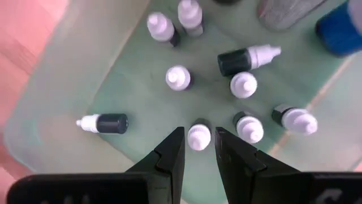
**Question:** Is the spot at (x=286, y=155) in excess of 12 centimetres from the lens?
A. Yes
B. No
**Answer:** A. Yes

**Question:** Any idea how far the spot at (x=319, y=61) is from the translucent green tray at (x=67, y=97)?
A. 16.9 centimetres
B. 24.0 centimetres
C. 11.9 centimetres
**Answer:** B. 24.0 centimetres

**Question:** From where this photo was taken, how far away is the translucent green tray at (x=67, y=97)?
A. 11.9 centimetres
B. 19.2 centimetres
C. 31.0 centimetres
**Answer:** B. 19.2 centimetres

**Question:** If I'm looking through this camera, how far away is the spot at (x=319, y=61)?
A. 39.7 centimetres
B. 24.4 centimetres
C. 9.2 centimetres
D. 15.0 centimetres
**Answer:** D. 15.0 centimetres

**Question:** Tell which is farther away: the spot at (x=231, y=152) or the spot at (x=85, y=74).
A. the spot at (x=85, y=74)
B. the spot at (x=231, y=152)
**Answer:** A. the spot at (x=85, y=74)

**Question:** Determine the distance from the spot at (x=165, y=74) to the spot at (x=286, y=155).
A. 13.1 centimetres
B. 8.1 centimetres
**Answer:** A. 13.1 centimetres

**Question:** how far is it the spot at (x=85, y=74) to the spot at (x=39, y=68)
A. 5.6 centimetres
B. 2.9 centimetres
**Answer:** A. 5.6 centimetres

